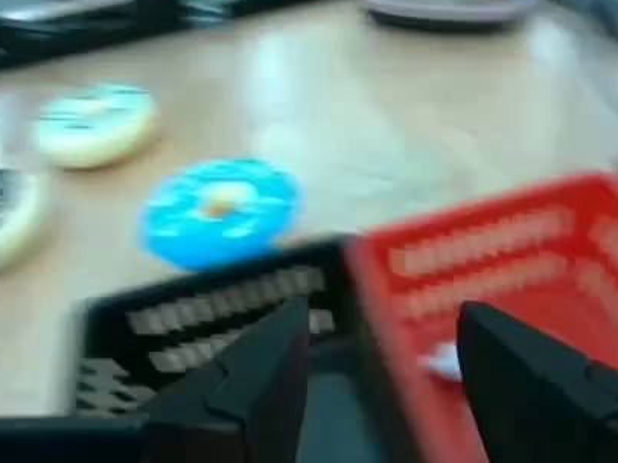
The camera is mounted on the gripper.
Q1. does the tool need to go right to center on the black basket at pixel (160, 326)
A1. no

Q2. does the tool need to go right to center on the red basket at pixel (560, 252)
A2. yes

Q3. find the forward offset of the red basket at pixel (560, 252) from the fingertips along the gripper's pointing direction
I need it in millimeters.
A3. 108 millimeters

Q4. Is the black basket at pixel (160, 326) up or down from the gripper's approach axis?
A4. down

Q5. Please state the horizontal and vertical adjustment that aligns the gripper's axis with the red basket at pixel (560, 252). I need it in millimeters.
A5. right 92 millimeters, down 30 millimeters

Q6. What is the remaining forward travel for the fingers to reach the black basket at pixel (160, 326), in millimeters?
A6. 79 millimeters

